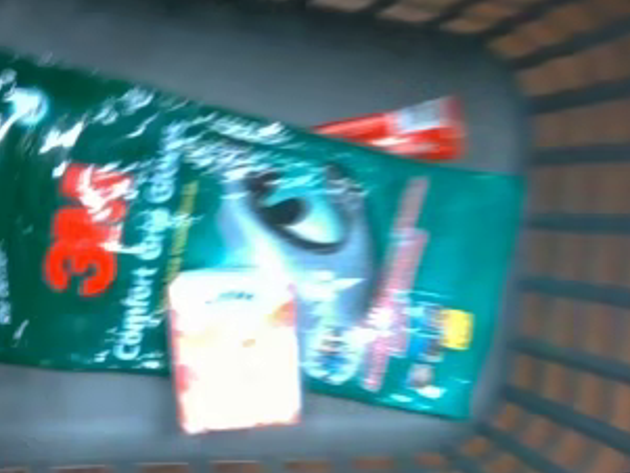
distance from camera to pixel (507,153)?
38 cm
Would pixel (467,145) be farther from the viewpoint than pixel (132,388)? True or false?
True
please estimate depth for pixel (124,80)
31 cm
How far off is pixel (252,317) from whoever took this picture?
33 cm
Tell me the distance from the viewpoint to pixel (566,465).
33 cm
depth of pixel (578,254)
35 cm
